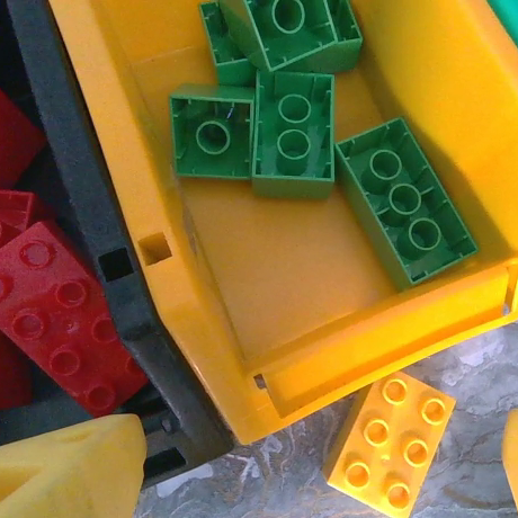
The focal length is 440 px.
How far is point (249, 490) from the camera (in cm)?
17.0
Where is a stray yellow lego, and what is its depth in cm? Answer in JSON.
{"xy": [391, 434], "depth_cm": 16.1}
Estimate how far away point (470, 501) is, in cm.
17.8
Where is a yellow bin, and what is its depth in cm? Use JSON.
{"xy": [276, 298], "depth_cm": 18.1}
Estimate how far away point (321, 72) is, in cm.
19.9
